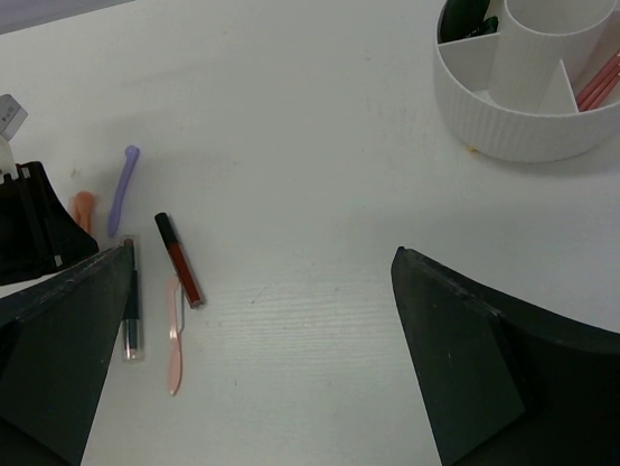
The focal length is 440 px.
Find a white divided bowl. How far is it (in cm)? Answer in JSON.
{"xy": [506, 85], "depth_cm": 33.2}
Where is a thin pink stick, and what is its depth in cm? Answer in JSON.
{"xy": [613, 62], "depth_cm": 29.9}
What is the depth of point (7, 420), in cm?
8.0
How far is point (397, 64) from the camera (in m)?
0.430
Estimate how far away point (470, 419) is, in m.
0.093
